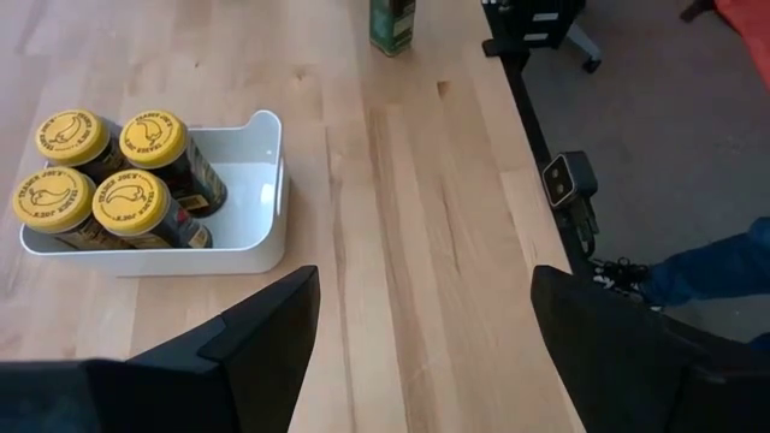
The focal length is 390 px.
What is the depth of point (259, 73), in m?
0.481
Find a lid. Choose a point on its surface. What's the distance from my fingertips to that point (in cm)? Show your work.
Where the fingertips would meet: pixel (424, 288), depth ~ 11.0 cm
Lid: pixel (132, 194), depth ~ 28.2 cm
Forward = object depth - fingertip depth = 28.2 - 11.0 = 17.2 cm
Right of the fingertips ~ -19.7 cm
Down from the fingertips ~ -3.8 cm
Distance = sqrt(forward**2 + right**2 + down**2) = sqrt(17.2**2 + (-19.7)**2 + (-3.8)**2) = 26.4 cm
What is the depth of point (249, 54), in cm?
49.4
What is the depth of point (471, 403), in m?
0.335
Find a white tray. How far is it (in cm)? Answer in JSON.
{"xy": [242, 150], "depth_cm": 40.4}
